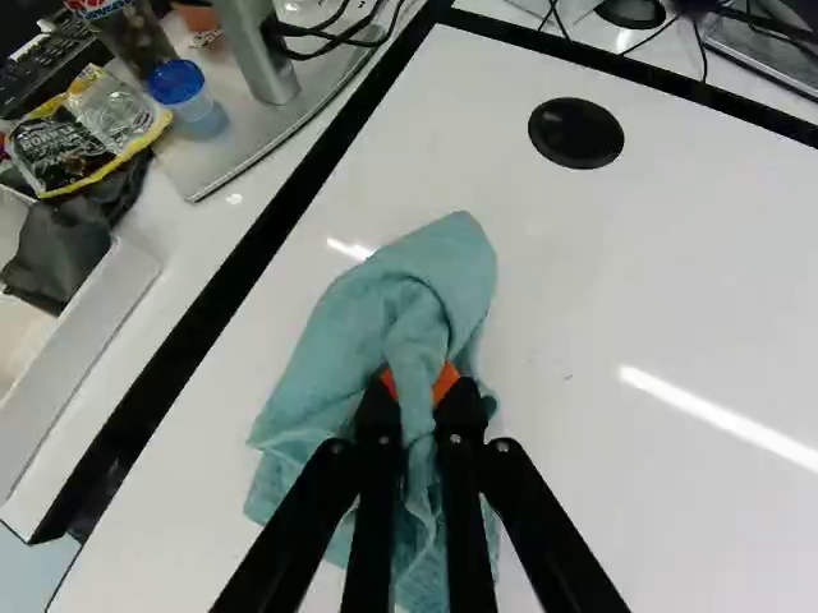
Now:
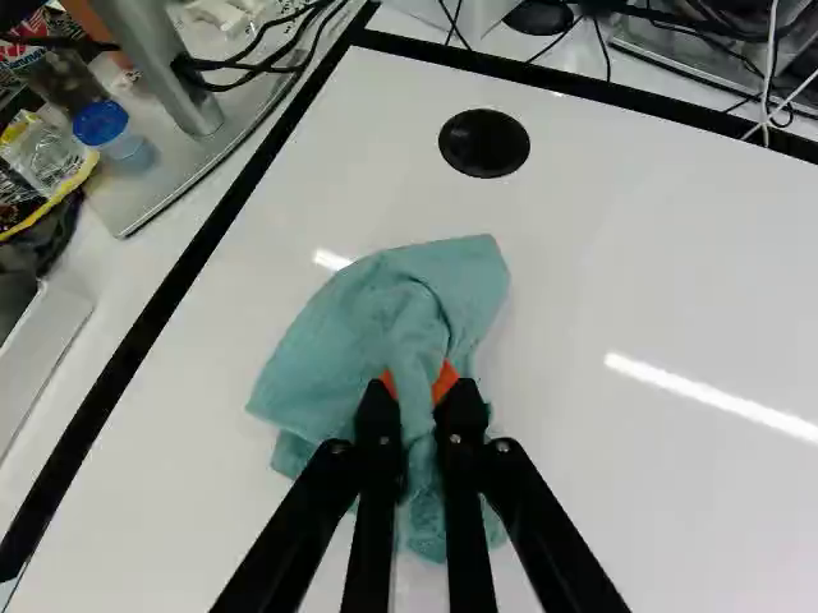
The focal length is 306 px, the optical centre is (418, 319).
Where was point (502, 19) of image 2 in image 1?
[594, 9]
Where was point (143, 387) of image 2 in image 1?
[226, 354]
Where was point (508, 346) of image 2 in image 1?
[600, 346]
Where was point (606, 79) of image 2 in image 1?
[701, 80]
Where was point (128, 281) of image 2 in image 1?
[197, 246]
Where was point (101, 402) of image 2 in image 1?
[168, 366]
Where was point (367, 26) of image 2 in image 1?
[454, 5]
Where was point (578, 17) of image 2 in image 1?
[673, 15]
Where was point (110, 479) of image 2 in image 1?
[190, 444]
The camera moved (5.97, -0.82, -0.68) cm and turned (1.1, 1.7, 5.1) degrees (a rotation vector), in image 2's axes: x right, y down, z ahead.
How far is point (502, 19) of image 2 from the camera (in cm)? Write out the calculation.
Same point in image 1: (594, 9)
Lens distortion: too large to triangulate
Estimated depth ≈ 35.4 cm
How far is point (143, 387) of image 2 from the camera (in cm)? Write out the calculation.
Same point in image 1: (226, 354)
Lens distortion: small
With the camera's turn undone = (226, 354) rotated by (-1.1, -1.7, -5.1) degrees = (217, 378)
Shift in x = 217 − 143 = 74 px
Pixels from centre = 217 − 418 = -201 px
Depth = (focal length × move right − pixels from centre × move ahead) / shift = (306 × 5.97 − (-201) × (-0.68)) / 74 = (1826.82 − 136.68) / 74 = 1690.14 / 74 = 22.8 cm
